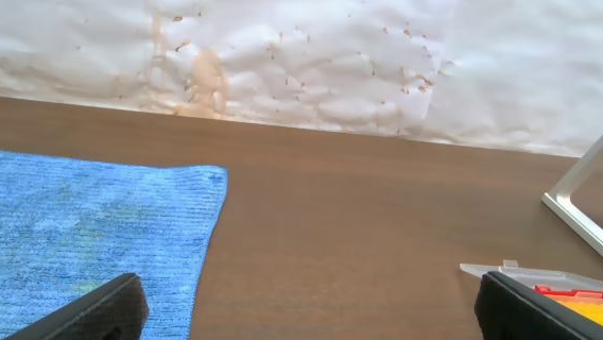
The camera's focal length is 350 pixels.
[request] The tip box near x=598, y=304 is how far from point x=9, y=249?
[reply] 484 mm
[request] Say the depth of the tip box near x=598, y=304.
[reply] 257 mm
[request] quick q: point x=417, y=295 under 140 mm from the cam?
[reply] Nope
